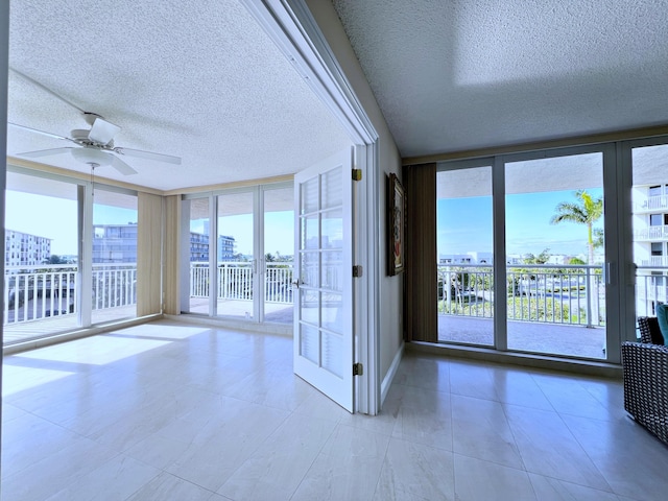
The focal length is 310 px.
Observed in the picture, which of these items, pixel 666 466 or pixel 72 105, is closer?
pixel 666 466

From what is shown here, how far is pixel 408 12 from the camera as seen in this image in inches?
61.3

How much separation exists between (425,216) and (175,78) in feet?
9.20

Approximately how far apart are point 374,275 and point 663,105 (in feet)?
8.72

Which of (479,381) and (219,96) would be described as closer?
(219,96)

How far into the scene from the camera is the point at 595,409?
92.4 inches

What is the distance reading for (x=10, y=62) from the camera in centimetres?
191

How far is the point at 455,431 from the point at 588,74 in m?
2.53

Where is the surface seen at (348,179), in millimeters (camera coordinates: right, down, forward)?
(110, -556, 2396)

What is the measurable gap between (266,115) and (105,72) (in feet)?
3.49

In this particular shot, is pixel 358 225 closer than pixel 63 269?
Yes

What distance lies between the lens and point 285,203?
506 centimetres

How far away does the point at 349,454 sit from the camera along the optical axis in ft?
6.13

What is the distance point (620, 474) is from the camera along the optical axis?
1706 mm

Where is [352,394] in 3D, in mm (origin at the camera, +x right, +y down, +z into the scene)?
(138, 1082, 2324)

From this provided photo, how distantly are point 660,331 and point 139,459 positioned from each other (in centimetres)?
363

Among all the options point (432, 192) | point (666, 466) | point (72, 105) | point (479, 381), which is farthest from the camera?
point (432, 192)

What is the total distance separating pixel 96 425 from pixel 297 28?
108 inches

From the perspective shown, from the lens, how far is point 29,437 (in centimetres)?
201

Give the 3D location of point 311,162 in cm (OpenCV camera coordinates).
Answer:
(-28, -111, 389)

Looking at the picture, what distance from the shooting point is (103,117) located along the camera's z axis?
2.56 meters

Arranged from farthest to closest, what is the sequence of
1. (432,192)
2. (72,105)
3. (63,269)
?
(63,269) > (432,192) > (72,105)

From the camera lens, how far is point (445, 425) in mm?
2158
